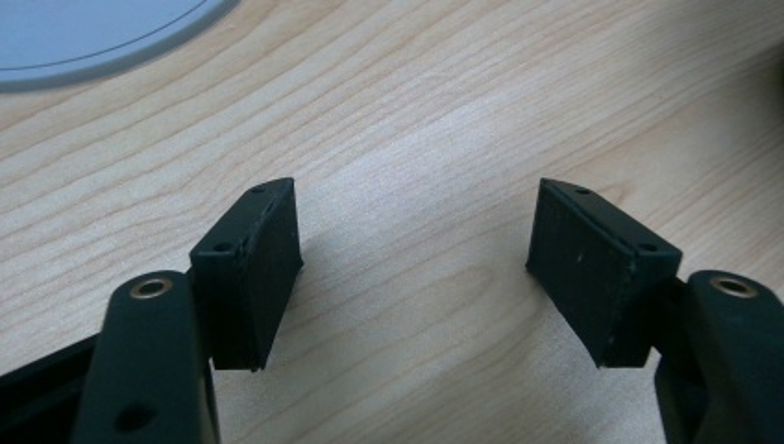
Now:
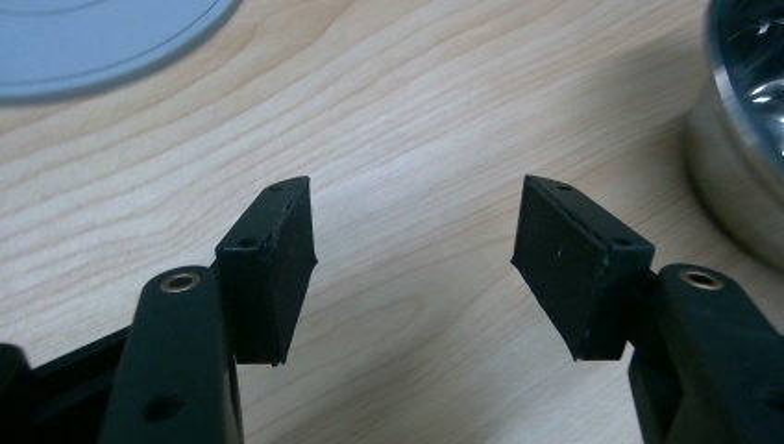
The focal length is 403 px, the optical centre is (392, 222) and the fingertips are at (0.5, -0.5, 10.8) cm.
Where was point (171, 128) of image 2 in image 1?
[196, 102]
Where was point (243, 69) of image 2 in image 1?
[269, 36]
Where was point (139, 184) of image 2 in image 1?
[167, 160]
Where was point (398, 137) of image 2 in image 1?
[446, 94]
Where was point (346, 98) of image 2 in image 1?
[384, 58]
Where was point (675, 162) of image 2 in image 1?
[774, 98]
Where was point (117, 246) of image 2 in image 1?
[146, 228]
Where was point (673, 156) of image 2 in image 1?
[771, 91]
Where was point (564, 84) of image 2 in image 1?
[628, 24]
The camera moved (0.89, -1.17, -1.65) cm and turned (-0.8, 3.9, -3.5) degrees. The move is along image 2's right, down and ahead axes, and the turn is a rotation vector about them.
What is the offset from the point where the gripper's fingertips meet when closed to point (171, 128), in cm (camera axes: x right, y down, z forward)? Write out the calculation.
Same point in image 1: (196, 102)
Lens distortion: small
Corrected for the turn = (196, 102) rotated by (0.8, -3.9, 3.5) degrees = (168, 78)
Parallax in y = 78 - 128 = -50 px
Pixels from centre = 78 - 222 = -144 px
Depth = (focal length · move down - pixels from centre · move ahead) / parallax = (403 · (-1.17) - (-144) · (-1.65)) / (-50) = (-471.51 - 237.6) / (-50) = -709.11 / (-50) = 14.2 cm
Right of the camera = (x - centre x) · depth / focal length = (171 - 392) · 14.2 / 403 = -7.8 cm
Down from the camera = (y - centre y) · depth / focal length = (128 - 222) · 14.2 / 403 = -3.3 cm
From the fingertips = (right, down, depth) - fingertips = (-7.8, -3.3, 14.2) - (0.5, -0.5, 10.8) = (-8.3, -2.8, 3.4) cm
Between the fingers? no
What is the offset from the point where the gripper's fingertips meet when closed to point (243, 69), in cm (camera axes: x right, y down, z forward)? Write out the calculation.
Same point in image 1: (269, 36)
Lens distortion: small
Corrected for the turn = (269, 36) rotated by (0.8, -3.9, 3.5) degrees = (250, 17)
Parallax in y = 17 - 69 = -52 px
Pixels from centre = 17 - 222 = -205 px
Depth = (focal length · move down - pixels from centre · move ahead) / parallax = (403 · (-1.17) - (-205) · (-1.65)) / (-52) = (-471.51 - 338.25) / (-52) = -809.76 / (-52) = 15.6 cm
Right of the camera = (x - centre x) · depth / focal length = (243 - 392) · 15.6 / 403 = -5.8 cm
Down from the camera = (y - centre y) · depth / focal length = (69 - 222) · 15.6 / 403 = -5.9 cm
From the fingertips = (right, down, depth) - fingertips = (-5.8, -5.9, 15.6) - (0.5, -0.5, 10.8) = (-6.3, -5.4, 4.8) cm
Between the fingers? no
